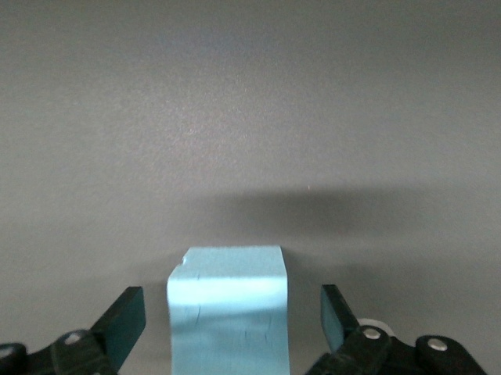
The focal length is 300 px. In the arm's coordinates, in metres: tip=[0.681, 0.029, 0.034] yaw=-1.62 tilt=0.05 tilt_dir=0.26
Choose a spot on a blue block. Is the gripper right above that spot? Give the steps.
Blue block: pixel (228, 308)
Spot straight below the gripper: (233, 305)
Error right in the image: about 0.001 m
Error up in the image: about 0.009 m
Image right, in the arm's axes = (cos(yaw), sin(yaw)) = (cos(-1.62), sin(-1.62)) = (-0.049, -0.999)
Image up, in the arm's axes = (-sin(yaw), cos(yaw)) = (0.999, -0.049)
Move = error right * image right + error up * image up = 0.001 * (-0.049, -0.999) + 0.009 * (0.999, -0.049) = (0.009, -0.001) m
New position = tip + move = (0.681, 0.029) + (0.009, -0.001) = (0.690, 0.028) m
Distance to move = sqrt(0.009^2 + (-0.001)^2) = 0.009 m
Lined up (within 0.02 m)? 0.009 < 0.02, so yes
